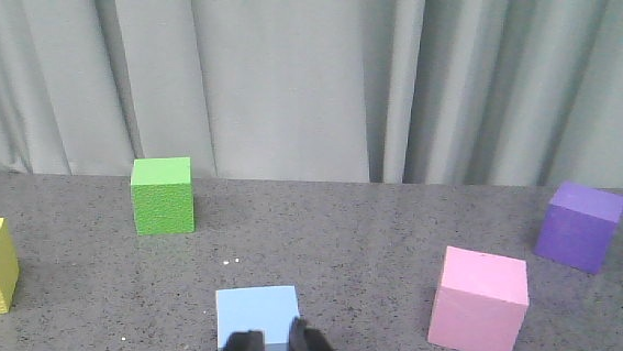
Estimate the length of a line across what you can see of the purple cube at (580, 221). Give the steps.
Physical span: about 8.0 cm
Edge pixels: (567, 263), (592, 188)
Apparent span = sqrt((592 - 567)^2 + (263 - 188)^2) = 79 px
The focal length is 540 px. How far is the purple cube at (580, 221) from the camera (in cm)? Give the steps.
Distance = focal length * physical span / apparent span = 540 * 8.0 / 79 = 54.7 cm
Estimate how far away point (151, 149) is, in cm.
66.1
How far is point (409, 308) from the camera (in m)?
0.48
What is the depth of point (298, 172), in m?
0.69
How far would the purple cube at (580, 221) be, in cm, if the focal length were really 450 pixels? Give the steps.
Distance = focal length * physical span / apparent span = 450 * 8.0 / 79 = 45.6 cm
